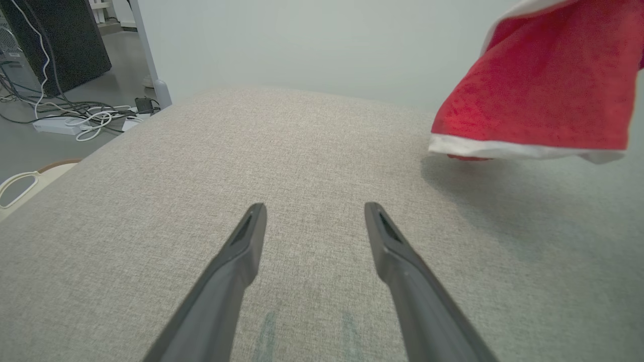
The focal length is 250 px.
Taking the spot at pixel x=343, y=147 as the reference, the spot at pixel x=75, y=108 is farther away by 30 inches.
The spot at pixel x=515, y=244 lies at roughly 8 inches from the camera.
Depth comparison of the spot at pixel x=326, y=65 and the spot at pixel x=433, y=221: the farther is the spot at pixel x=326, y=65.
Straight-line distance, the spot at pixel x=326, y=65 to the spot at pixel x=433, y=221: 23 inches.
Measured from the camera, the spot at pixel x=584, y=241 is 8 inches away.
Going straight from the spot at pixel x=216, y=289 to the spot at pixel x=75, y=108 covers 59 inches.
